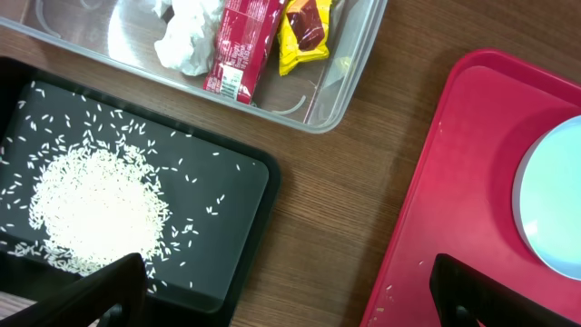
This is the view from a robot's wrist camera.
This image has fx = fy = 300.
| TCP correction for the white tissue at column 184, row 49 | Left: 3.4 inches, up: 2.0 inches |
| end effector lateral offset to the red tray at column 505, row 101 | Right: 9.5 inches |
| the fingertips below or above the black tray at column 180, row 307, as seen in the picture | Above |
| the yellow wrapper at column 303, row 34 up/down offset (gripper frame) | Up: 2.4 inches |
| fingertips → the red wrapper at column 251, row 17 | 8.8 inches |
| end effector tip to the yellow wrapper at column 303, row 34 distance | 8.9 inches |
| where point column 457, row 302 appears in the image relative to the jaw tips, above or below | Below |
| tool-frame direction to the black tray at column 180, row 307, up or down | Down |
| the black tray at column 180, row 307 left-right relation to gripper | Left |
